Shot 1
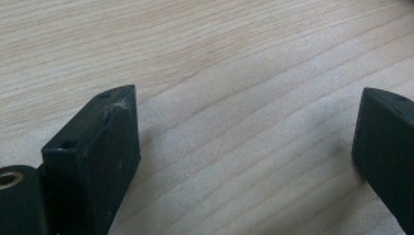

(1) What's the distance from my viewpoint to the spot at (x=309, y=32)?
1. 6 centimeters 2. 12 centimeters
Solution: 2
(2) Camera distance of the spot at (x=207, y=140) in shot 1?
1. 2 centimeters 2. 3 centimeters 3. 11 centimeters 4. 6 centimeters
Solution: 3
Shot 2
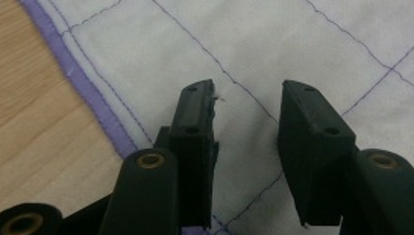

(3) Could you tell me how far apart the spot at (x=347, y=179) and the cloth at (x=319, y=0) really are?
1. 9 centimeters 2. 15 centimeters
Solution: 1
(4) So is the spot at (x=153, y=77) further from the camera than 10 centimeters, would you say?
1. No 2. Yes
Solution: 2
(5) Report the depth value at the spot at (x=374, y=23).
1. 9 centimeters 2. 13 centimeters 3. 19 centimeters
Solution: 2
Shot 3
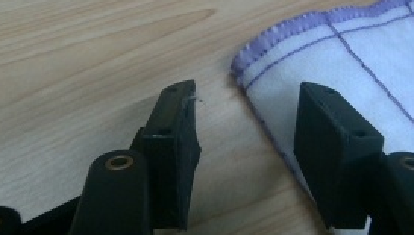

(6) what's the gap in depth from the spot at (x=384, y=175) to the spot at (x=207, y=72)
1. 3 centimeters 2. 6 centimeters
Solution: 2
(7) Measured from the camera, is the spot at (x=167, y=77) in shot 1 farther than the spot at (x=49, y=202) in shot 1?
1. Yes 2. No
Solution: 1
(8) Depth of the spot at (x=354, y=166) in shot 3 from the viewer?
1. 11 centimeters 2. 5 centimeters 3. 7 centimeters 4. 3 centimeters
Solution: 3
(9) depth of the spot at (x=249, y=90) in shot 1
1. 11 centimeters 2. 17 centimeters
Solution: 1
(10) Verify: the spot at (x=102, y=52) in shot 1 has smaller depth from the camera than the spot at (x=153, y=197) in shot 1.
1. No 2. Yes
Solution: 1
